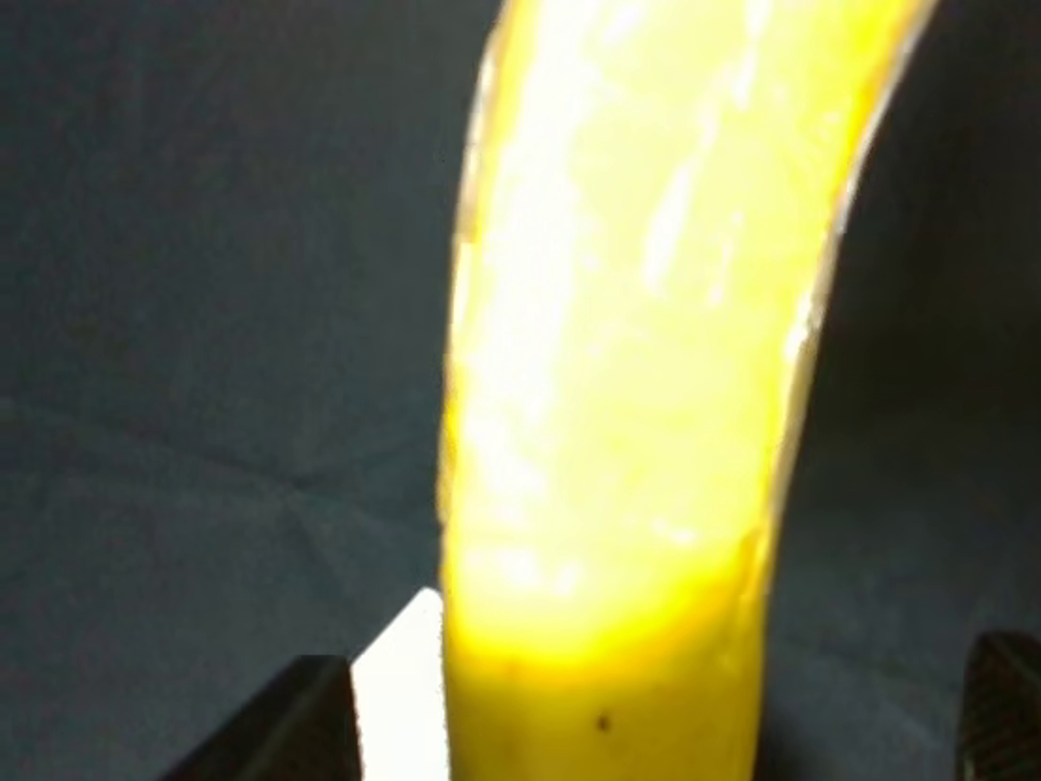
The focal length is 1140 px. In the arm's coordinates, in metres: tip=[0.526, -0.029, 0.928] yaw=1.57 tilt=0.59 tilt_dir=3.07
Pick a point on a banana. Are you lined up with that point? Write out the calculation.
Banana: pixel (622, 465)
Spot straight below the gripper: (644, 729)
Error right in the picture ≈ -0.005 m
Error up in the picture ≈ 0.023 m
Picture right, in the arm's axes = (cos(yaw), sin(yaw)) = (cos(1.57), sin(1.57)) = (0.001, 1.000)
Picture up, in the arm's axes = (-sin(yaw), cos(yaw)) = (-1.000, 0.001)
Move = error right * picture right + error up * picture up = -0.005 * (0.001, 1.000) + 0.023 * (-1.000, 0.001) = (-0.023, -0.005) m
Goal = tip + move = (0.526, -0.029) + (-0.023, -0.005) = (0.503, -0.034) m
Distance to move = sqrt((-0.023)^2 + (-0.005)^2) = 0.024 m
Lined up (within 0.02 m)? 0.024 >= 0.02, so no
